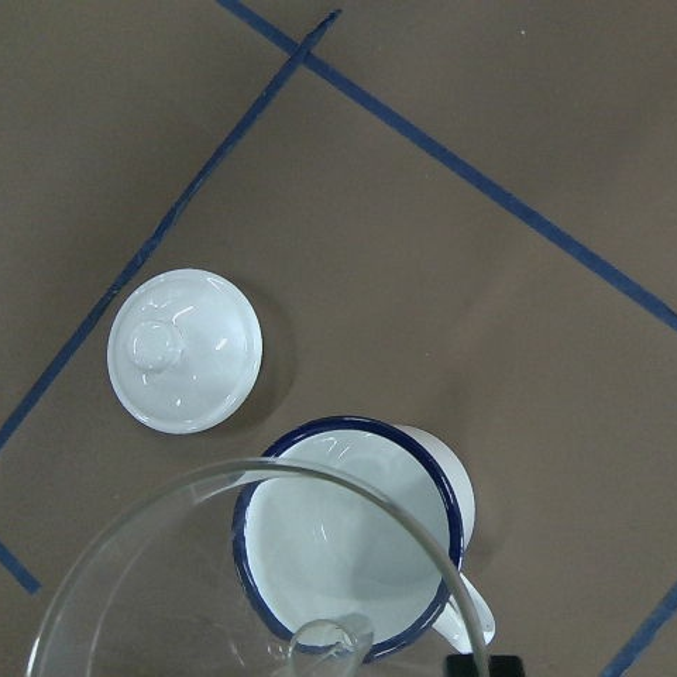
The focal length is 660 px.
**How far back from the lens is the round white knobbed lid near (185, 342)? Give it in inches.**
16.1

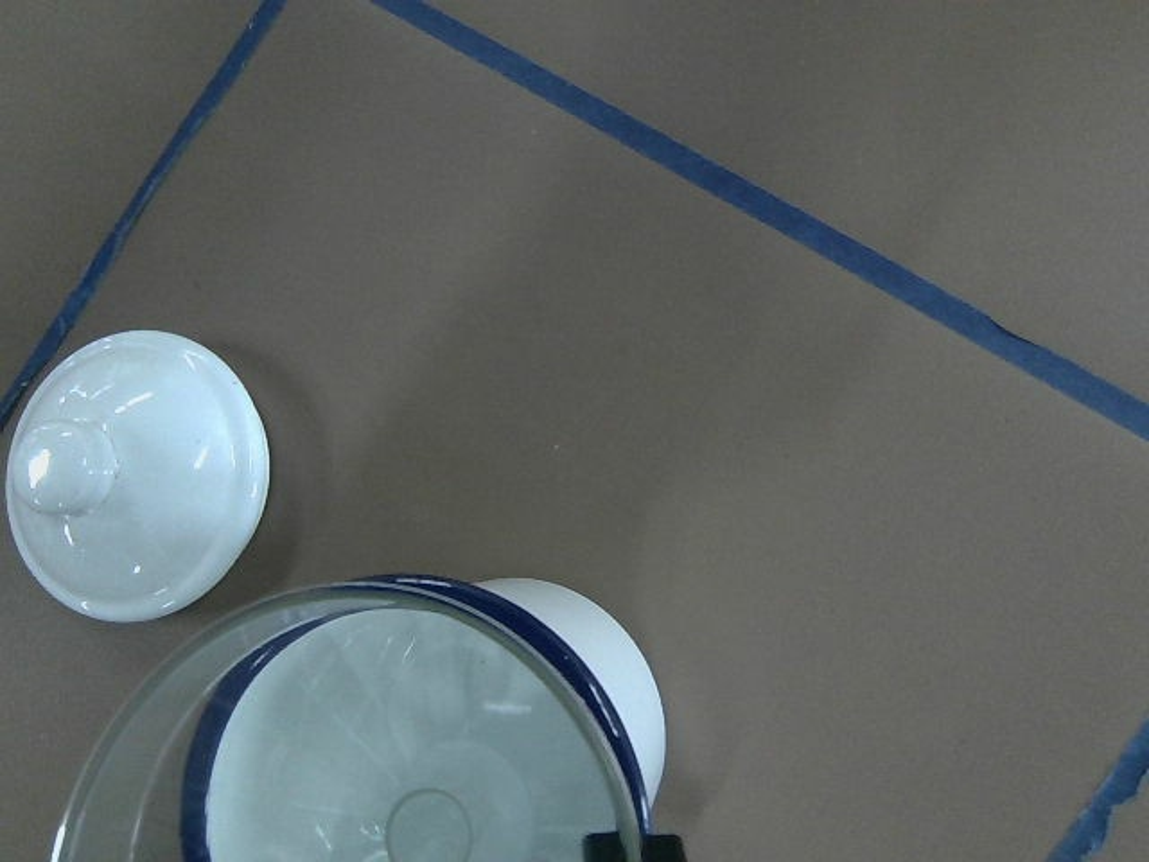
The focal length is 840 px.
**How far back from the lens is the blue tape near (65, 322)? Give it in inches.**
13.2

